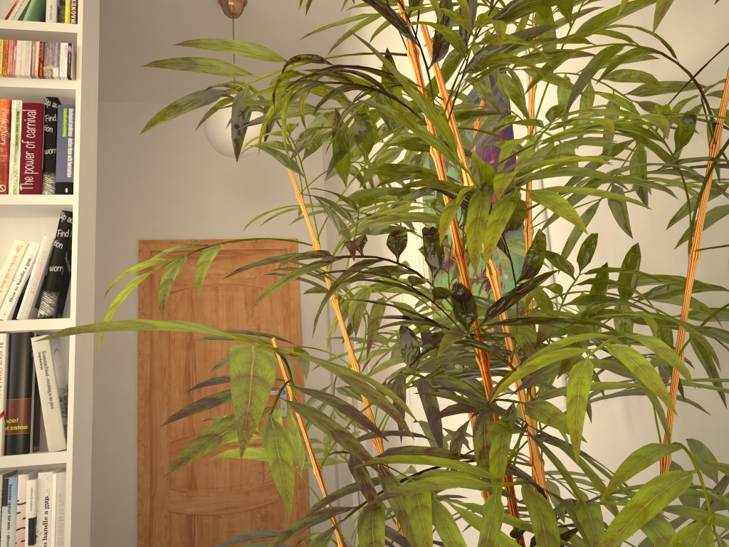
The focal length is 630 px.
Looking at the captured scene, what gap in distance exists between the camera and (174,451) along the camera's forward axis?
352 centimetres

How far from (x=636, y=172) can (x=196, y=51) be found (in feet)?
10.2

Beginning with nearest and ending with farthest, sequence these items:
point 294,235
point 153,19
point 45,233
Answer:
point 45,233 → point 153,19 → point 294,235

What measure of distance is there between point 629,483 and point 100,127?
3618 mm

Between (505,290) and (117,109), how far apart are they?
3.18 meters

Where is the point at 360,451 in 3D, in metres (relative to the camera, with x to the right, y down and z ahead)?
(0.00, 0.13, 0.44)

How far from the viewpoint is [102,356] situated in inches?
139

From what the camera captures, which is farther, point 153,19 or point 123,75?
point 123,75

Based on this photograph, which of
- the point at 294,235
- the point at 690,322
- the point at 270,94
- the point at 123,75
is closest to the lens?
the point at 270,94

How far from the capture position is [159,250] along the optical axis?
12.2 ft

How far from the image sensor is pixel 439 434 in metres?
0.53

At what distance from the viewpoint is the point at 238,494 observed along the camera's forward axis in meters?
3.55

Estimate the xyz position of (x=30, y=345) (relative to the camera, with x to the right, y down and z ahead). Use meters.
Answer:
(-0.91, 0.21, 1.73)

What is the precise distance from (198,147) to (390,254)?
1847 millimetres

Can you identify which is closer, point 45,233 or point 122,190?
point 45,233

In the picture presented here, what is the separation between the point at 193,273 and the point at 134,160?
77 centimetres

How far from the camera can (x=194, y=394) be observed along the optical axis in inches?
142

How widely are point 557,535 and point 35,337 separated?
5.53 feet

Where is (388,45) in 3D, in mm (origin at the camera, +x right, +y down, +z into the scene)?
(91, -857, 2421)

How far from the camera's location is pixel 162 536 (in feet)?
11.2

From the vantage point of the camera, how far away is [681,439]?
91cm

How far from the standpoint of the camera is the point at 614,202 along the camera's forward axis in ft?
2.21
